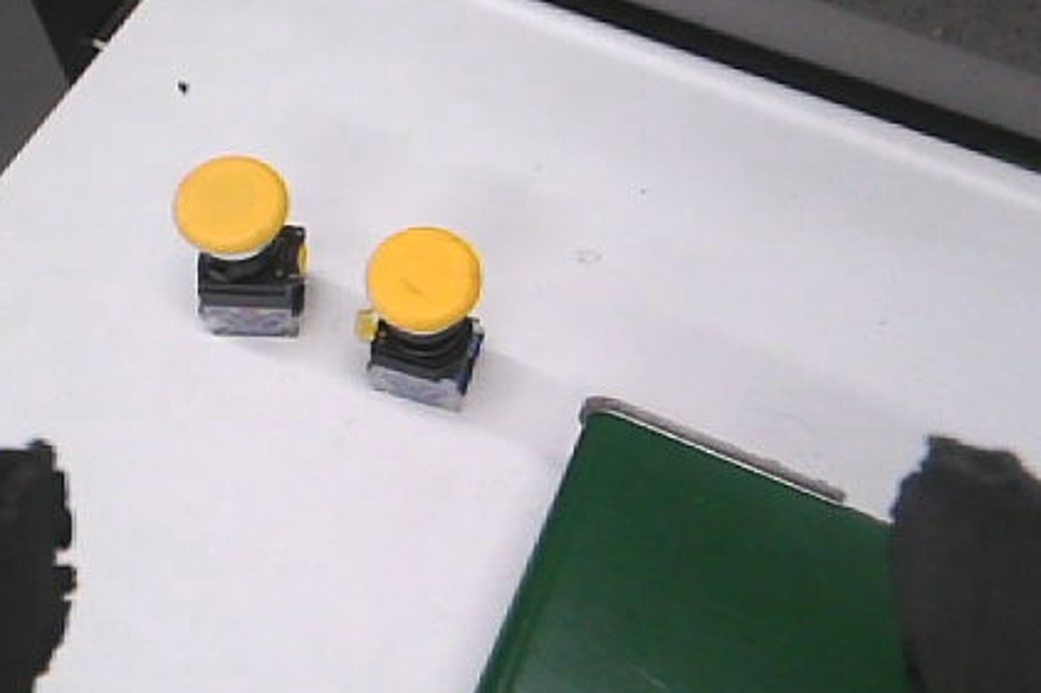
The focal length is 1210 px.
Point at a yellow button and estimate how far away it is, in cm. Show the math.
Position in the image: (424, 271)
Endpoints: (369, 280), (480, 280)
Size in the image = 480 - 369 = 111 px
Actual size: about 3.6 cm
Distance = focal length * actual size / size in the image = 1210 * 3.6 / 111 = 39.2 cm
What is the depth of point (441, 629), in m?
0.403
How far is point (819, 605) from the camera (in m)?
0.346
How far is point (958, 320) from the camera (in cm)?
47.0
